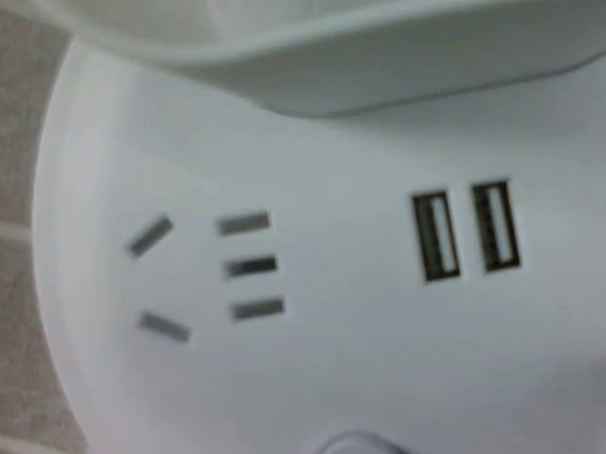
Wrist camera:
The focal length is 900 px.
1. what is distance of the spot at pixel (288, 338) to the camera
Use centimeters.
13.1 cm or so.
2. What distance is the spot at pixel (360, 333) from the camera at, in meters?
The camera is 0.129 m from the spot at pixel (360, 333).
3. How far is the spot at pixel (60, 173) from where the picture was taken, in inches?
Maybe 5.5 in.
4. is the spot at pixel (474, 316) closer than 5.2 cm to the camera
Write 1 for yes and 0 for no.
0
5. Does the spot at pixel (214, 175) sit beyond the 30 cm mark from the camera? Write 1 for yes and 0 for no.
0
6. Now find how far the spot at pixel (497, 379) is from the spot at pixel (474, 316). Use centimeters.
Best guess: 0.9 cm.
